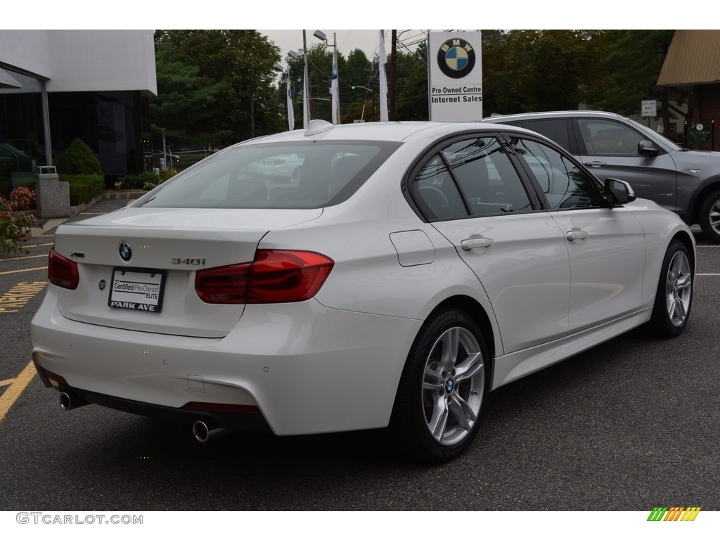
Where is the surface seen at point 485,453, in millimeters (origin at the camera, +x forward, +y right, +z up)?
(4047, 615, -897)

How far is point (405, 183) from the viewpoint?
154 inches

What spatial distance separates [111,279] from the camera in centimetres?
364

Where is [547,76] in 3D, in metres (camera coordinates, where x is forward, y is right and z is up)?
(55.16, 12.51, 12.88)

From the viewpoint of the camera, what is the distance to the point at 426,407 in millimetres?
3840

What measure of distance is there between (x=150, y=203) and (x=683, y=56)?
112 feet

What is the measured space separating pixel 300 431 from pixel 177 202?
4.71ft

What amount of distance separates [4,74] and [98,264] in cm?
1588

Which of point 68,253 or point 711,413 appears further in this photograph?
point 711,413

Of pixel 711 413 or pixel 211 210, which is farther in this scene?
pixel 711 413

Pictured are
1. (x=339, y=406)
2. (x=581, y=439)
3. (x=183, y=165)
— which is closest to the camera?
(x=339, y=406)

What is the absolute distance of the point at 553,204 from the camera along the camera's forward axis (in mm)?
4922

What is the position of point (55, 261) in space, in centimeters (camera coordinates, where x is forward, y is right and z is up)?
(394, -145, 4)

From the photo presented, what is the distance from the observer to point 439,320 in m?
3.74

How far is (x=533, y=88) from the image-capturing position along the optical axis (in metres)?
56.3

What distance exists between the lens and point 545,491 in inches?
139

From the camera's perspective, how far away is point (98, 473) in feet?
12.7

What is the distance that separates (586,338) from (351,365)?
2233 millimetres

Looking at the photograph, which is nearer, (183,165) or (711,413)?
(711,413)

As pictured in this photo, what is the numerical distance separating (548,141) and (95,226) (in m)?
2.85

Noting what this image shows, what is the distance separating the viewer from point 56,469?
3.94 m

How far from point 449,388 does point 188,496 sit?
4.23ft

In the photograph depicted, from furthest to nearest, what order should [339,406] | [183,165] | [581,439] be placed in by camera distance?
[183,165] > [581,439] > [339,406]
